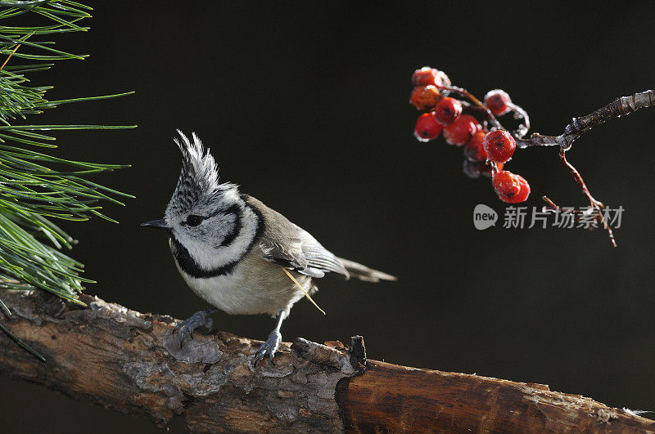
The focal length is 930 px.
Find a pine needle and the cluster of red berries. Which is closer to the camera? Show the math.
Pine needle: pixel (302, 289), depth ≈ 34.8 cm
Cluster of red berries: pixel (468, 131), depth ≈ 31.2 cm
Compare the depths: 31.2 < 34.8
Closer to the camera: cluster of red berries
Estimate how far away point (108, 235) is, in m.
0.505
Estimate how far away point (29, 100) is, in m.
0.303
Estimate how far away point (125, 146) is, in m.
0.487
